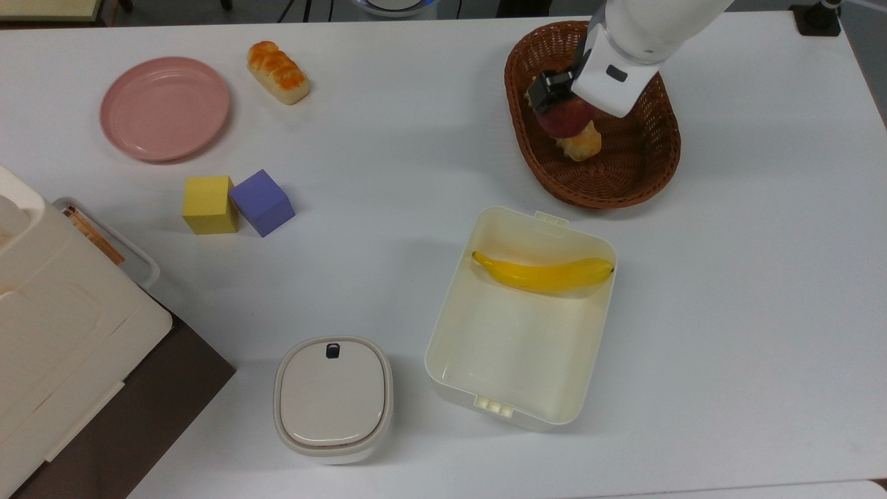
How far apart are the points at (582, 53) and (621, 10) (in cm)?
10.3
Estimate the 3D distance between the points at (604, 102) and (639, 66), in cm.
4.8
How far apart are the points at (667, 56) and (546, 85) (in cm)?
15.1
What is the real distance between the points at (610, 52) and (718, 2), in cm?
12.3
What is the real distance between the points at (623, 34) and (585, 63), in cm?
4.6
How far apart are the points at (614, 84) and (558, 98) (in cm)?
14.7
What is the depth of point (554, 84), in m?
0.72
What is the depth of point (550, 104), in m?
0.78
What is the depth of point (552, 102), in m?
0.77
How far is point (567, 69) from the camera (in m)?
0.72
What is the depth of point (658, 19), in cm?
54.4
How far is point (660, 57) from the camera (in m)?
0.61
